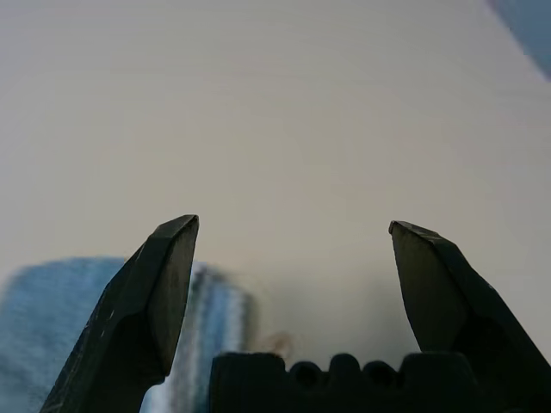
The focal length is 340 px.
Prompt: Which is farther away in this picture, the surface at 116,374 or the surface at 315,225?
Response: the surface at 315,225

Prompt: Ranking the surface at 359,217 and the surface at 458,344 by distance from the camera, which comes out farther?
Response: the surface at 359,217

Prompt: Check: the surface at 146,279 nearer than 0.12 meters to camera? Yes or no?
Response: yes

Prompt: Has the surface at 107,362 got more than 0.04 meters of space between it and the camera? Yes or no?
Response: yes

Prompt: The surface at 164,347 is how far from the camera?
Response: 0.080 meters

Prompt: Straight-line distance, the surface at 116,374 to the surface at 164,347?
Response: 0.017 meters

